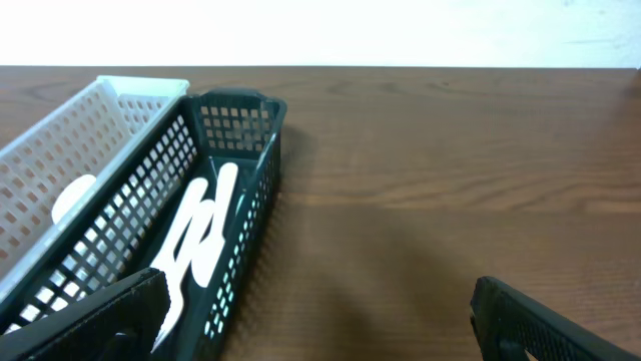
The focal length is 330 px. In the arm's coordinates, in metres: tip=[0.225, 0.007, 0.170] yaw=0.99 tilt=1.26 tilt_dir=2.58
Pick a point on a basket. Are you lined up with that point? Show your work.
Basket: pixel (218, 128)
Spot straight below the gripper: below the image
Offset right in the image ≈ -0.128 m
Offset up in the image ≈ 0.276 m
Image right, in the arm's axes = (cos(yaw), sin(yaw)) = (cos(0.99), sin(0.99)) = (0.549, 0.836)
Image up, in the arm's axes = (-sin(yaw), cos(yaw)) = (-0.836, 0.549)
Move = offset right × image right + offset up × image up = -0.128 × (0.549, 0.836) + 0.276 × (-0.836, 0.549) = (-0.301, 0.045) m
New position = tip + move = (0.225, 0.007) + (-0.301, 0.045) = (-0.076, 0.052) m
Length of the move = √((-0.301)² + 0.045²) = 0.304 m
Lined up (within 0.02 m)? 0.304 ≥ 0.02, so no
